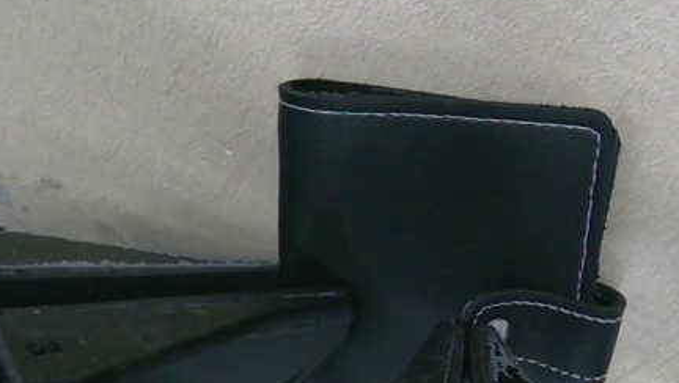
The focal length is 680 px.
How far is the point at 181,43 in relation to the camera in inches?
6.97

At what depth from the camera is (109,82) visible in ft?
0.62

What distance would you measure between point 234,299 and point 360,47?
63 mm

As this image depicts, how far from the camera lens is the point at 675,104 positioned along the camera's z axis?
0.454ft

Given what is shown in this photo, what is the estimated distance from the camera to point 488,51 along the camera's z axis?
0.15 m

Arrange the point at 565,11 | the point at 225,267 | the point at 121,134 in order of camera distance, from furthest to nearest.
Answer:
the point at 121,134 > the point at 225,267 > the point at 565,11

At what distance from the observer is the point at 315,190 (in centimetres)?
16.8

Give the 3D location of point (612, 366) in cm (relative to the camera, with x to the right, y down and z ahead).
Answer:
(7.1, 4.6, 16.7)

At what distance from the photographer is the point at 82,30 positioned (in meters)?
0.19

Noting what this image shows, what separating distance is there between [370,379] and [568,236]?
6.6 centimetres

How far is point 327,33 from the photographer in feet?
0.53

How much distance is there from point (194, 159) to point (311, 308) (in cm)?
5.3

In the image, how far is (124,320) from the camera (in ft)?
0.45

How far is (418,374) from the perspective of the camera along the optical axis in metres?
0.11

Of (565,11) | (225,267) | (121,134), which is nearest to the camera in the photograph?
(565,11)

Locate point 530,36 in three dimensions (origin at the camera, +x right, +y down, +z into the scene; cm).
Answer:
(4.1, -3.4, 14.5)

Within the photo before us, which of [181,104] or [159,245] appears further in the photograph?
[159,245]

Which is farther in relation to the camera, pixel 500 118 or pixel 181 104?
pixel 181 104

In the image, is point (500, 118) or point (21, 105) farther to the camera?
point (21, 105)

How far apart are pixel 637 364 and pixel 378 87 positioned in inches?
3.80

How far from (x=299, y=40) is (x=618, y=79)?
0.241ft

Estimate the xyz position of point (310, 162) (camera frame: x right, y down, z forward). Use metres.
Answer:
(-0.006, -0.007, 0.166)

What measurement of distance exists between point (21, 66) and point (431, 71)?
0.359ft
